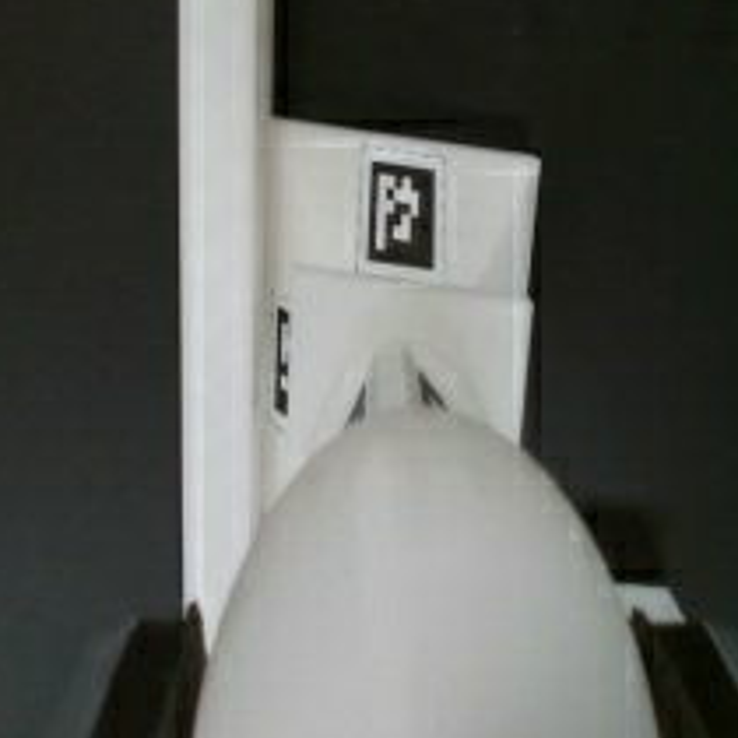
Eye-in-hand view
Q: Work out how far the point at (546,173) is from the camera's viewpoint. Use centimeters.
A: Roughly 18.5 centimeters.
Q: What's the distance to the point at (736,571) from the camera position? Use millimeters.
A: Roughly 209 millimeters.
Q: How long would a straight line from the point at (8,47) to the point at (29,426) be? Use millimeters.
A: Roughly 72 millimeters.
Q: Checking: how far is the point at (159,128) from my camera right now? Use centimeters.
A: Roughly 18.1 centimeters.
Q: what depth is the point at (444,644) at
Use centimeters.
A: Roughly 5.4 centimeters.
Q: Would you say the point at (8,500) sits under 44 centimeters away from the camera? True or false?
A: True.
